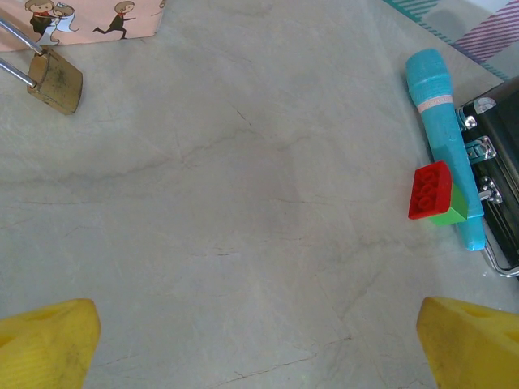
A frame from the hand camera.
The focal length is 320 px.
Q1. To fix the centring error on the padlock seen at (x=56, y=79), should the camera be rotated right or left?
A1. left

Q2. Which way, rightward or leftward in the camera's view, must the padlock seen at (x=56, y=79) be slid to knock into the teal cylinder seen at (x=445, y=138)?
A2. rightward

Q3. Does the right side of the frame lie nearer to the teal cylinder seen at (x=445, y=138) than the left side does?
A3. yes

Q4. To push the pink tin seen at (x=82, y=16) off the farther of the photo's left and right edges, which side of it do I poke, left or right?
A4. left

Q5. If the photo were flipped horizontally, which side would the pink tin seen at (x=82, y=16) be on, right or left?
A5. right

